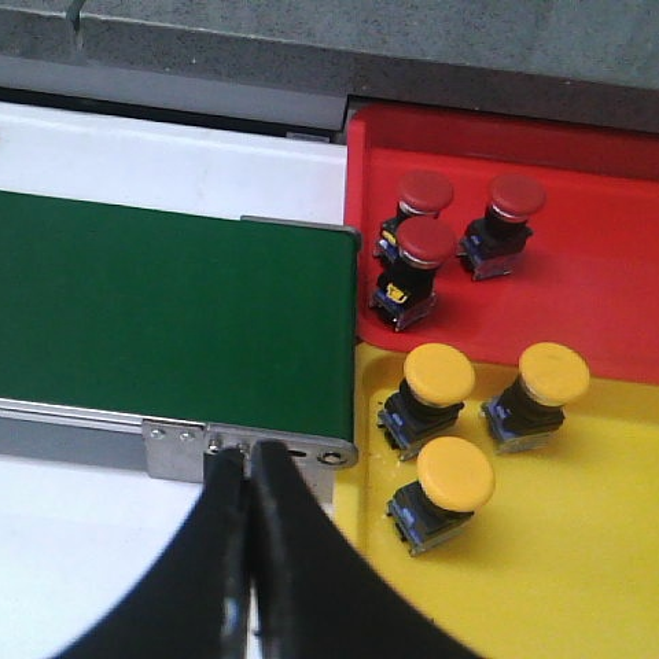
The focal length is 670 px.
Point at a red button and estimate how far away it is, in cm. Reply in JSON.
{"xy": [426, 191], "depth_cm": 45.2}
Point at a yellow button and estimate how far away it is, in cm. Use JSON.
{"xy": [457, 477], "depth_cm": 33.1}
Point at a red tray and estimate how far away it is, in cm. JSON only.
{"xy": [600, 280], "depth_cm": 51.2}
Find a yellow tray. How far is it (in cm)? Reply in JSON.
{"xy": [570, 566], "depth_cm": 38.2}
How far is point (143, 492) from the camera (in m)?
0.40
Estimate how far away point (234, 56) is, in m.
0.54
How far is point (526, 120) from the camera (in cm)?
55.9
